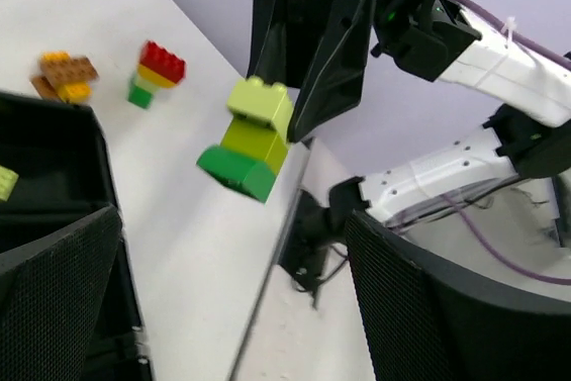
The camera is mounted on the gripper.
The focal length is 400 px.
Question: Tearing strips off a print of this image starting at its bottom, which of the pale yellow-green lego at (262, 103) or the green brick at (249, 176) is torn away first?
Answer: the green brick

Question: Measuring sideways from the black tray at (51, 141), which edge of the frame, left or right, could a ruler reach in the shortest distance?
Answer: left

